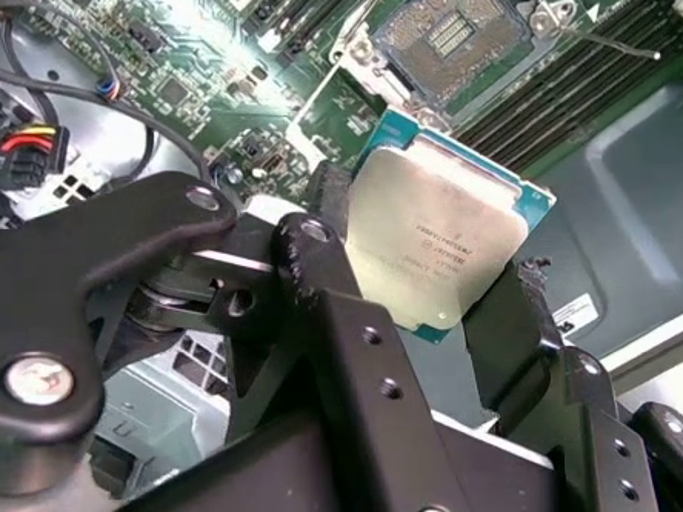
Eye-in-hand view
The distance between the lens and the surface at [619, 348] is 20 centimeters.
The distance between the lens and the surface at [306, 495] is 7 centimeters.
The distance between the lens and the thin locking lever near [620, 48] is 28 centimeters.
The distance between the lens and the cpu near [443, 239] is 14 centimeters.
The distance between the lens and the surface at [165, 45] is 30 centimeters.
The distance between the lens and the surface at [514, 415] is 12 centimeters.
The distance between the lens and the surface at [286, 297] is 10 centimeters.
